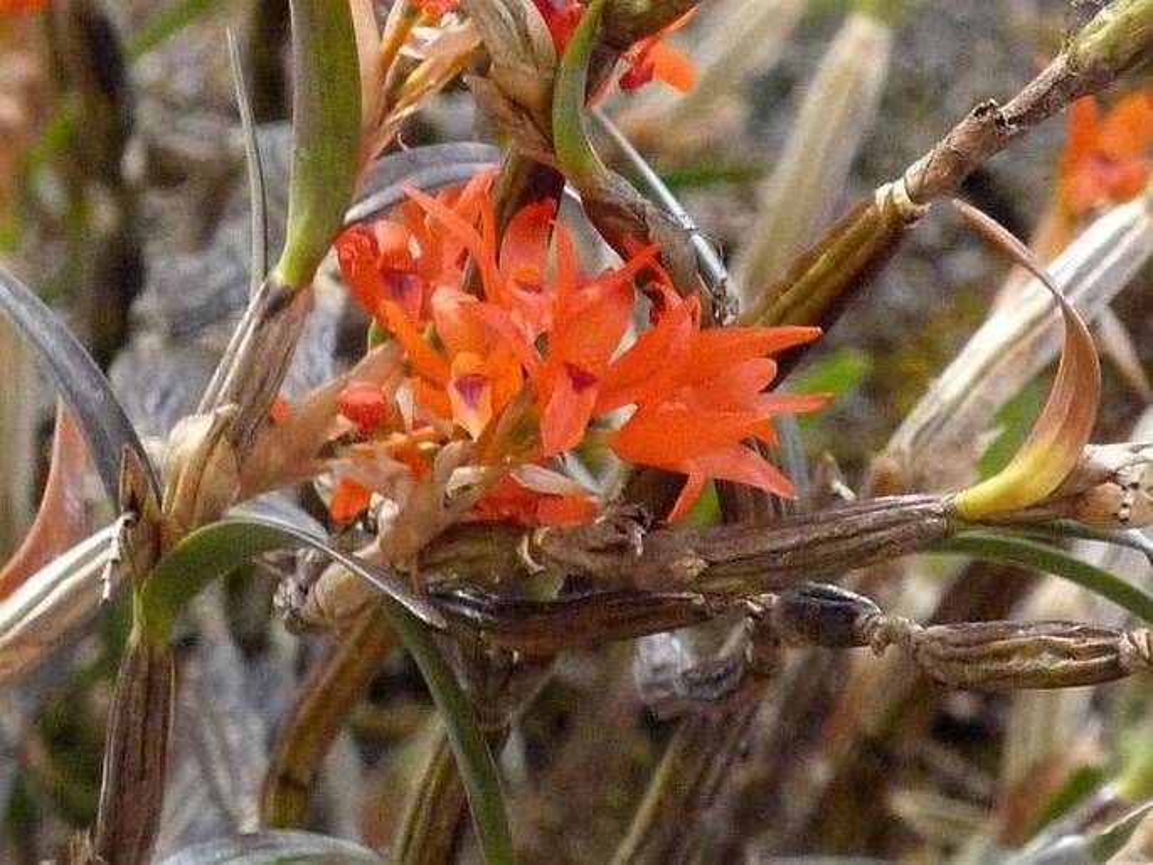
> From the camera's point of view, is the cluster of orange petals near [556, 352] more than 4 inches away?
yes
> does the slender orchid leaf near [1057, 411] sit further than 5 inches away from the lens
yes
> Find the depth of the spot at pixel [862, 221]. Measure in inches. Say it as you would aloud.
ten inches
